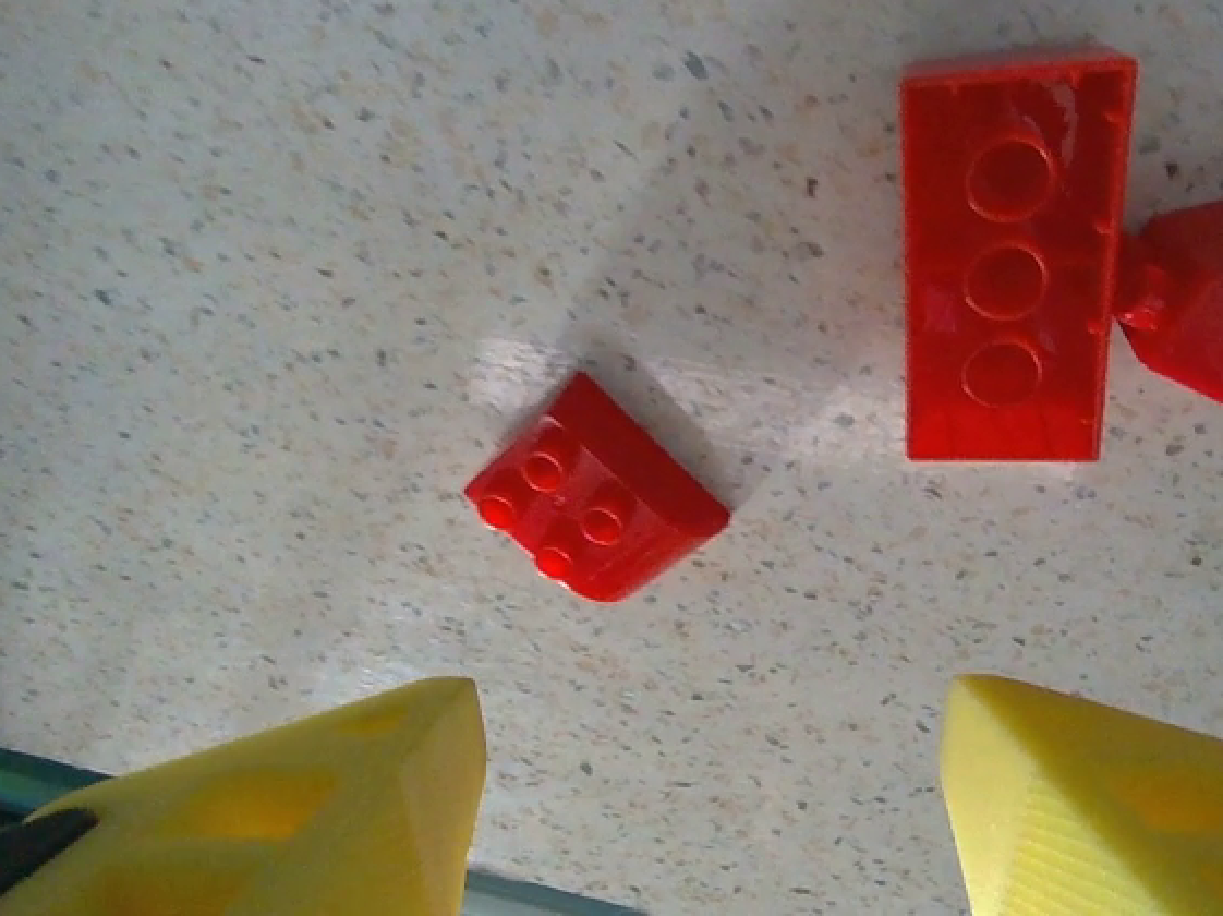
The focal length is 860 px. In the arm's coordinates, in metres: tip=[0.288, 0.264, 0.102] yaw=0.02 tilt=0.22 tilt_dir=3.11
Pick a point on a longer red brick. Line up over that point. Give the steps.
Longer red brick: at (1016, 260)
Going straight down, the gripper lands at: (804, 381)
Offset right in the picture ≈ 0.034 m
Offset up in the picture ≈ 0.033 m
Picture right, in the arm's axes = (cos(yaw), sin(yaw)) = (cos(0.02), sin(0.02)) = (1.000, 0.020)
Picture up, in the arm's axes = (-sin(yaw), cos(yaw)) = (-0.020, 1.000)
Move = offset right * picture right + offset up * picture up = 0.034 * (1.000, 0.020) + 0.033 * (-0.020, 1.000) = (0.033, 0.034) m
New position = tip + move = (0.288, 0.264) + (0.033, 0.034) = (0.321, 0.298) m
Length of the move = sqrt(0.033^2 + 0.034^2) = 0.047 m
Lined up already (within 0.02 m)? 0.047 >= 0.02, so no
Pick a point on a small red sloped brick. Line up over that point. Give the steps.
Small red sloped brick: at (591, 491)
Going straight down, the gripper lands at: (804, 381)
Offset right in the picture ≈ -0.040 m
Offset up in the picture ≈ -0.020 m
Picture right, in the arm's axes = (cos(yaw), sin(yaw)) = (cos(0.02), sin(0.02)) = (1.000, 0.020)
Picture up, in the arm's axes = (-sin(yaw), cos(yaw)) = (-0.020, 1.000)
Move = offset right * picture right + offset up * picture up = -0.040 * (1.000, 0.020) + (-0.020) * (-0.020, 1.000) = (-0.040, -0.021) m
New position = tip + move = (0.288, 0.264) + (-0.040, -0.021) = (0.248, 0.243) m
Length of the move = sqrt((-0.040)^2 + (-0.021)^2) = 0.045 m
Lined up already (within 0.02 m)? 0.045 >= 0.02, so no
